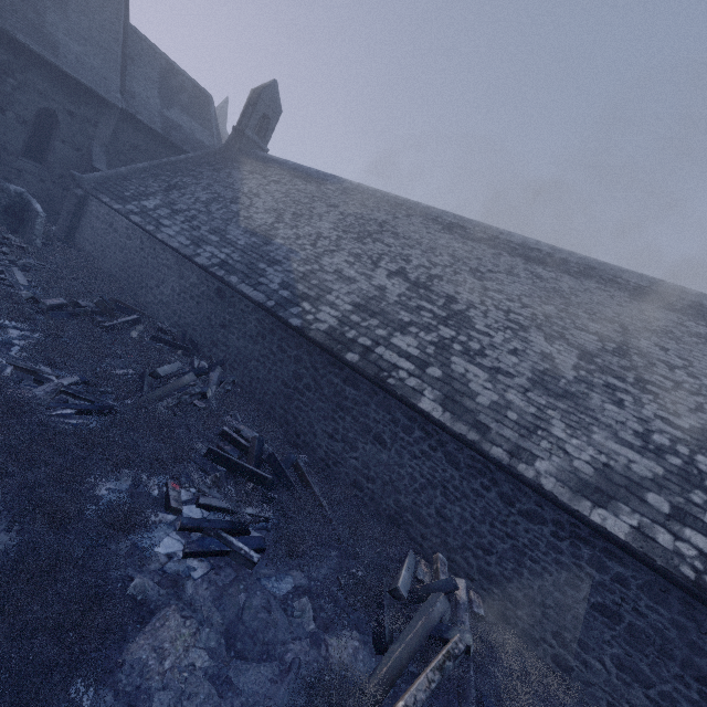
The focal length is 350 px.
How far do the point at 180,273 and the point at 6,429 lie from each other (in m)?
8.30

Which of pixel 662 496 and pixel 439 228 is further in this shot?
pixel 439 228

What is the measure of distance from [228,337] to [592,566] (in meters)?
10.1

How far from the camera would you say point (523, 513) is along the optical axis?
6.44 m

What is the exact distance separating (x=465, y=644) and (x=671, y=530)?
3781 mm

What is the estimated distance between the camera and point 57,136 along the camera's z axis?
1697cm

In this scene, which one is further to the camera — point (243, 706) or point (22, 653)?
point (243, 706)

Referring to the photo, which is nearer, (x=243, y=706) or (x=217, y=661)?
(x=243, y=706)

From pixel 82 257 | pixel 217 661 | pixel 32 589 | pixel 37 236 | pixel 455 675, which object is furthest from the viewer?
pixel 82 257

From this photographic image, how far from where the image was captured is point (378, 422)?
317 inches

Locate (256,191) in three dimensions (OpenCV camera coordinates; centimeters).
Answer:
(-443, -743, 1622)

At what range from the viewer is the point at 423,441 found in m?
7.50

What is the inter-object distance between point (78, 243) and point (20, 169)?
4.51 meters

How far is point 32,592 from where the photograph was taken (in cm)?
337

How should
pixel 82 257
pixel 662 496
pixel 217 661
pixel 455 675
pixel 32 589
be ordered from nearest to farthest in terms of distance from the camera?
pixel 32 589 → pixel 217 661 → pixel 455 675 → pixel 662 496 → pixel 82 257

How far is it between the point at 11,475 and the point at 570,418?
937 centimetres

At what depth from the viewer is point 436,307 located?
10000mm

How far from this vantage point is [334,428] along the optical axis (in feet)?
28.3

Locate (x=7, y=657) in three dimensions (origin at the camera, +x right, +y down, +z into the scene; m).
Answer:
(-2.96, 2.60, 3.03)

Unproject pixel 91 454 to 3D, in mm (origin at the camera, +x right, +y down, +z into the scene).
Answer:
(-4018, 1548, 5414)

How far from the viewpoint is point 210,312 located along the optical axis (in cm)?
1142

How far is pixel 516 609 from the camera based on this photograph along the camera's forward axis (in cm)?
631

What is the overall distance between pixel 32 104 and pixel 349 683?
942 inches
